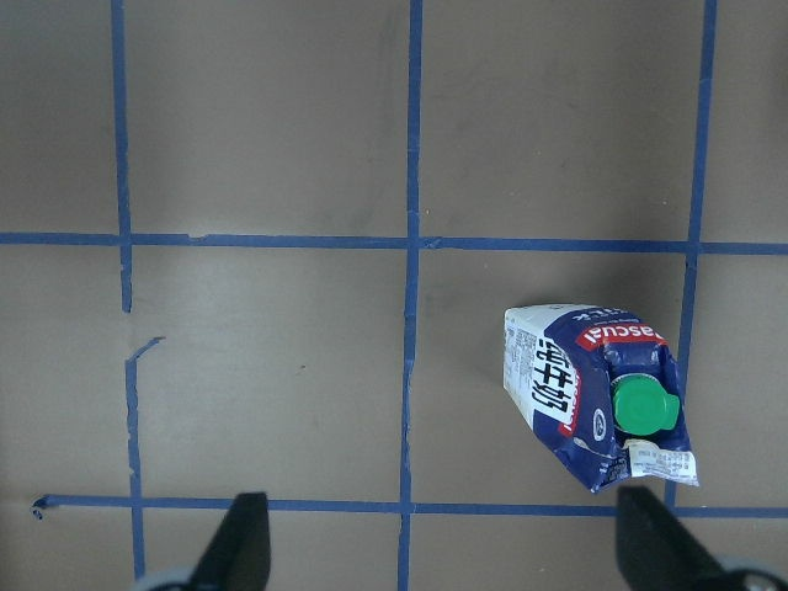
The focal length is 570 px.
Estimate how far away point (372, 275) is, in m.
0.491
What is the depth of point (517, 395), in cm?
44.4
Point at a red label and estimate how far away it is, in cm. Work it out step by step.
Position in the image: (592, 337)
Opposite edges: (576, 339), (656, 332)
Span in pixels = sqrt((656 - 576)**2 + (339 - 332)**2) = 80 px
Physical span ~ 4.5 cm
Depth = focal length * physical span / span in pixels = 570 * 4.5 / 80 = 32.1 cm
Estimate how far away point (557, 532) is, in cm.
52.3
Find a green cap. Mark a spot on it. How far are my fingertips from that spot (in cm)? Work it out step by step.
Where the fingertips would meet: pixel (439, 505), depth ~ 16.0 cm
Green cap: pixel (644, 409), depth ~ 30.8 cm
Forward = object depth - fingertip depth = 30.8 - 16.0 = 14.8 cm
Right of the fingertips ~ 12.1 cm
Down from the fingertips ~ 0.4 cm
Straight-line distance = sqrt(forward**2 + right**2 + down**2) = sqrt(14.8**2 + 12.1**2 + 0.4**2) = 19.1 cm
